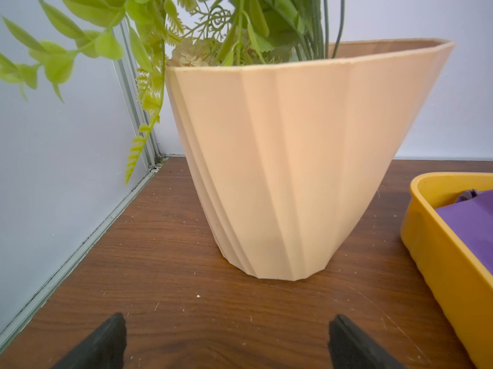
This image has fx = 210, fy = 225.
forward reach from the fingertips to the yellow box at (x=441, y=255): 6.8 cm.
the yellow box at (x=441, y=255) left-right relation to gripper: Right.
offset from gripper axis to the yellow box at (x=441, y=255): 18.2 cm to the right and 3.5 cm down.
